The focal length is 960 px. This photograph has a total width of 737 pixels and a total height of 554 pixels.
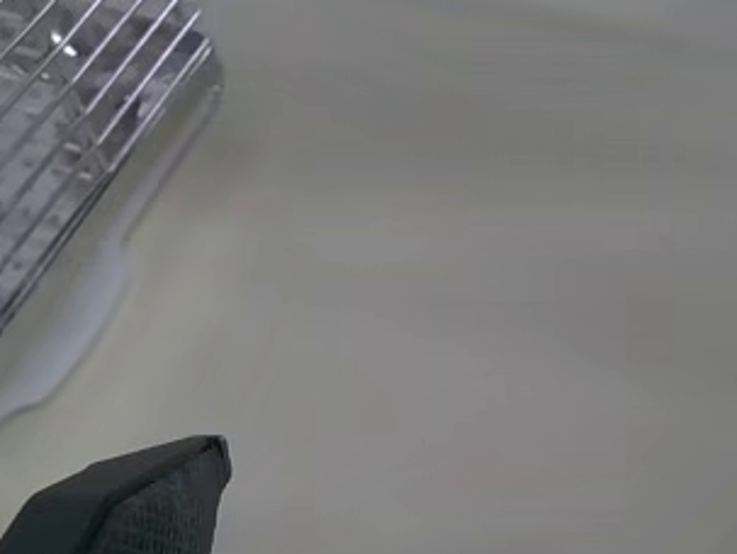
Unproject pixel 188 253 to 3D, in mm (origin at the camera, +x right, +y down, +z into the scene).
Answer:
(-50, -6, 280)

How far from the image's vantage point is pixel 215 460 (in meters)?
0.10

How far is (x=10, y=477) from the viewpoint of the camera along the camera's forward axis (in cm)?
23.9

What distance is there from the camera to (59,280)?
27.7cm

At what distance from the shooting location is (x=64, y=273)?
278 millimetres

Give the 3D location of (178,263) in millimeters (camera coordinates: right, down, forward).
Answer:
(-52, -3, 278)

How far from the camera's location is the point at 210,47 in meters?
0.33

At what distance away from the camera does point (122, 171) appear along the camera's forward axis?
0.30 m

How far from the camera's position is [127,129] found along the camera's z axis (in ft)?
1.00

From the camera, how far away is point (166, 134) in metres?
0.31

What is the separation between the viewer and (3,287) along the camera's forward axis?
271mm
